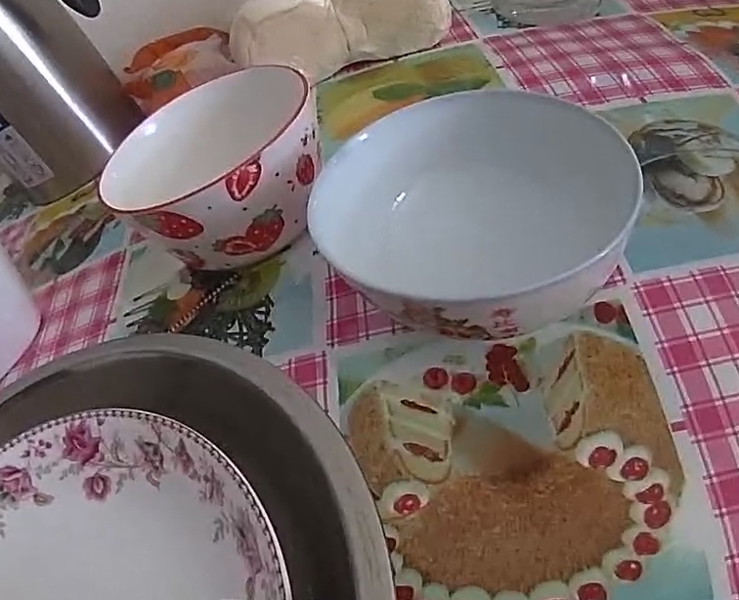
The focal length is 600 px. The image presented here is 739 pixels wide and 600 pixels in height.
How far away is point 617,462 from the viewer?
17.5 centimetres

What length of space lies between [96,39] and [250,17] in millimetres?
251

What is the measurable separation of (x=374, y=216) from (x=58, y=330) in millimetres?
208

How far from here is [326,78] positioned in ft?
1.33

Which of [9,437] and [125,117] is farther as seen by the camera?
[125,117]

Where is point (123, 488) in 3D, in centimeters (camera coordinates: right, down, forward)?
(-8.0, 6.0, 17.8)

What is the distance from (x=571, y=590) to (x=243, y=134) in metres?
0.27

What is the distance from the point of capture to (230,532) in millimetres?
149

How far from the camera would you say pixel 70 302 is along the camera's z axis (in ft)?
1.09

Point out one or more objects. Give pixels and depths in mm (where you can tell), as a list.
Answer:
- steel thermos jug (2, 64): 367 mm
- wide pale blue bowl (476, 214): 224 mm
- round steel tray (354, 524): 123 mm
- strawberry-printed bowl (216, 172)

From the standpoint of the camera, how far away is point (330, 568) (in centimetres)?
11.8

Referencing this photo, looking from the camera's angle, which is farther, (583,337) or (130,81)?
(130,81)

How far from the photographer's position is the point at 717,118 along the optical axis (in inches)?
10.66

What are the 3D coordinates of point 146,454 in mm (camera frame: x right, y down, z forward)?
(-69, 47, 173)

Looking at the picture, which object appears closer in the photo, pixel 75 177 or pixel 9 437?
pixel 9 437

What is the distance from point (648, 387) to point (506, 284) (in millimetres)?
59

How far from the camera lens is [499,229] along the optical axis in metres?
0.22

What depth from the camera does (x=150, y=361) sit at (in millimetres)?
188
